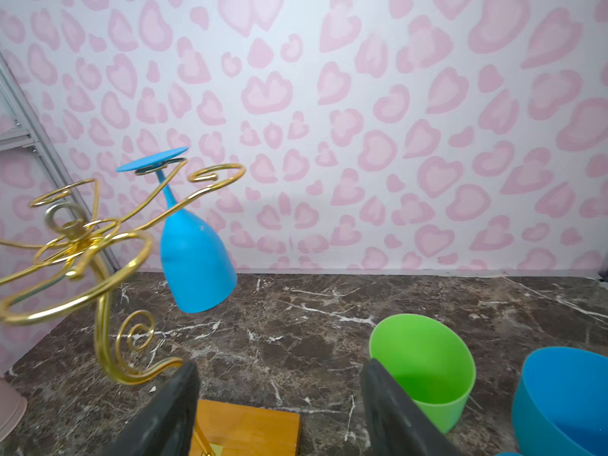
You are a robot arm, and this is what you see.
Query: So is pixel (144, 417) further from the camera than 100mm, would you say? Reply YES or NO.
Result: NO.
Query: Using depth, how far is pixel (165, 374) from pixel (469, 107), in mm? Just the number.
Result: 667
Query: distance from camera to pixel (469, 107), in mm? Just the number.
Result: 445
